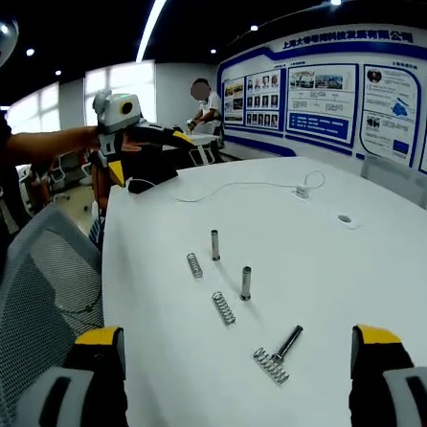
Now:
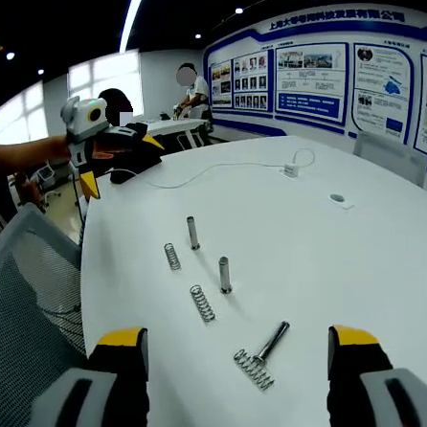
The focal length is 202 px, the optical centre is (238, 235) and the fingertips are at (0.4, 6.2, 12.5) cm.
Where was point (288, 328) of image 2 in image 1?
[302, 331]
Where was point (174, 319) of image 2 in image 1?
[197, 321]
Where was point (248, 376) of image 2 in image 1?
[266, 372]
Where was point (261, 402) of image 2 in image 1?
[277, 395]
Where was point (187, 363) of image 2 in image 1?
[208, 360]
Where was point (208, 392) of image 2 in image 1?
[228, 386]
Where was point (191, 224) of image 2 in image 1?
[214, 237]
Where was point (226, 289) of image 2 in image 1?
[245, 296]
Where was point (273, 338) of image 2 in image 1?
[289, 339]
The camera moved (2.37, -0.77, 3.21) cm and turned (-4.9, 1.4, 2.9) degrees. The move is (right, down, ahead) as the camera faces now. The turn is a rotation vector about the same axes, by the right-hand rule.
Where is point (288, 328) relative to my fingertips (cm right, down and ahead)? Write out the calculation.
Match in image 1: (302, 331)
Lens distortion: too large to triangulate
Depth ≈ 21.8 cm
Right of the camera ≈ 5.9 cm
Down from the camera ≈ 11.1 cm
From the fingertips = (right, down, depth) - fingertips = (5.9, 11.1, 21.8) - (0.4, 6.2, 12.5) = (5.5, 4.9, 9.3) cm
If I closed now, would that point be between the fingertips? no
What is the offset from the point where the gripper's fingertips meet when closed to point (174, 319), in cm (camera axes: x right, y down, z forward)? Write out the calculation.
Match in image 1: (197, 321)
Lens distortion: too large to triangulate
Depth ≈ 22.9 cm
Right of the camera ≈ -8.0 cm
Down from the camera ≈ 10.6 cm
From the fingertips = (right, down, depth) - fingertips = (-8.0, 10.6, 22.9) - (0.4, 6.2, 12.5) = (-8.4, 4.4, 10.4) cm
If I closed now, would that point be between the fingertips? no
